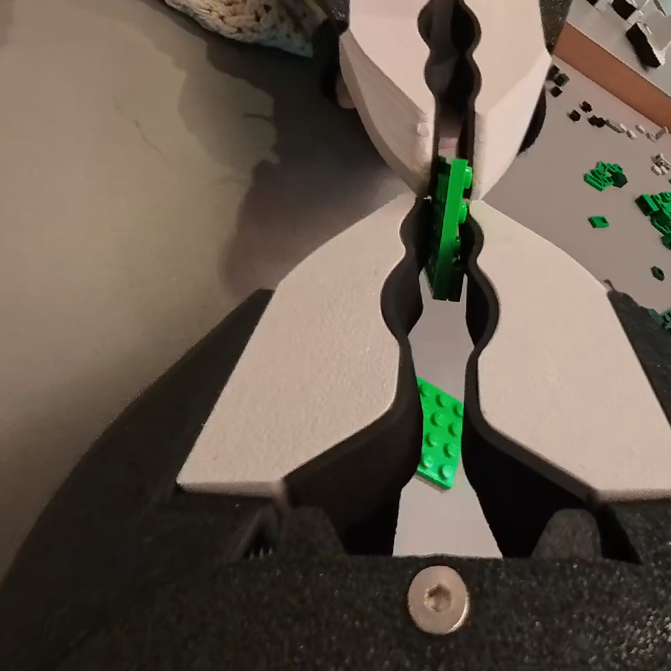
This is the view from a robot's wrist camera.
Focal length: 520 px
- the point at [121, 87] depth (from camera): 20.7cm.
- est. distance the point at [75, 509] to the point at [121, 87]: 18.6cm.
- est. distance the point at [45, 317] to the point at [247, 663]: 13.6cm.
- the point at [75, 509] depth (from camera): 7.2cm.
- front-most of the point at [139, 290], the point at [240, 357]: The point at [240, 357].
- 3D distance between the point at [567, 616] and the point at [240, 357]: 5.6cm.
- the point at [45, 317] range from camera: 16.4cm.
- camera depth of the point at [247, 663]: 5.4cm.
